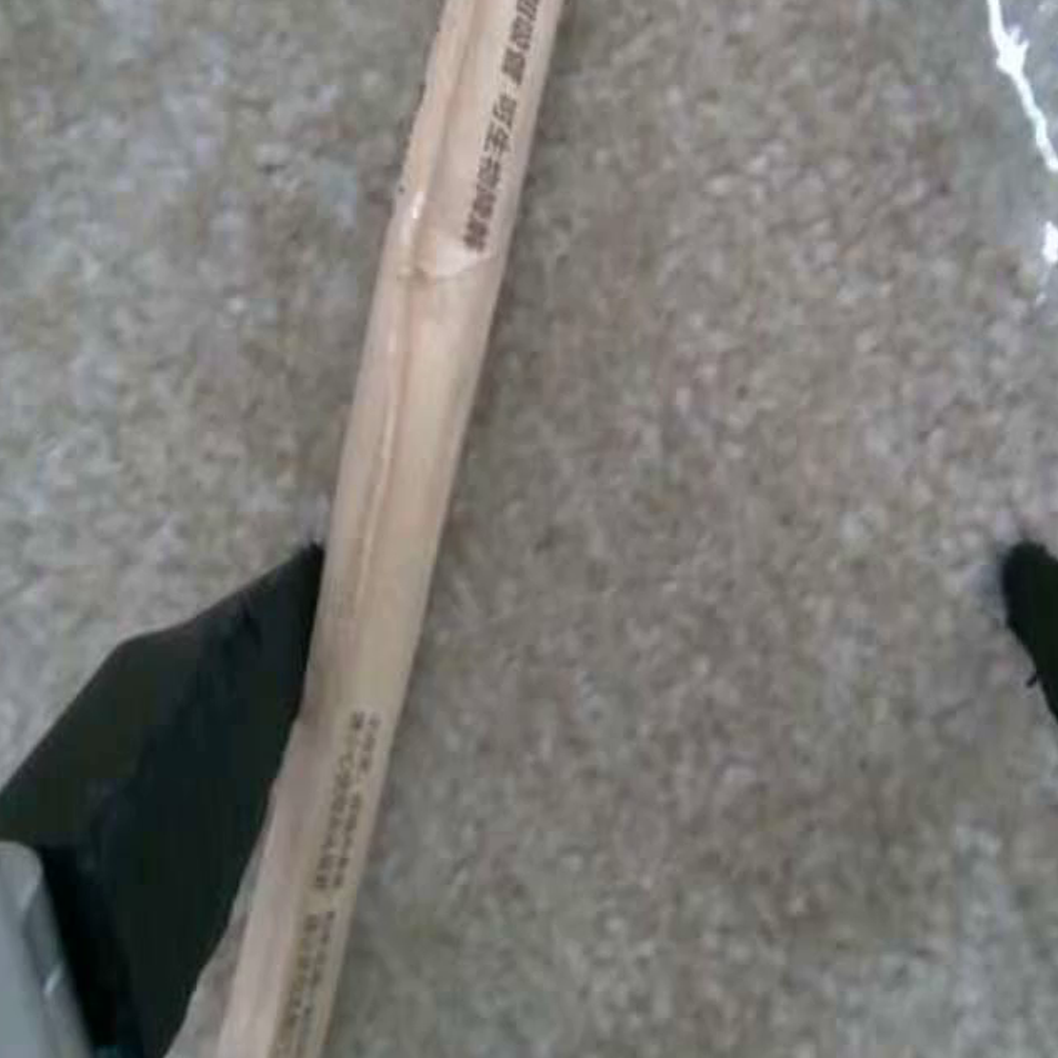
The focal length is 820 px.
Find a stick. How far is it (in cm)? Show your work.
Position in the image: (449, 234)
Opposite edges: (325, 564), (428, 586)
Apparent span = sqrt((428 - 325)^2 + (586 - 564)^2) = 105 px
Actual span: about 1.4 cm
Distance from the camera = focal length * actual span / apparent span = 820 * 1.4 / 105 = 10.9 cm
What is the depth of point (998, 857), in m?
0.117
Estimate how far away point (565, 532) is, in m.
0.118
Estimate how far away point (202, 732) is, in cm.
8.9
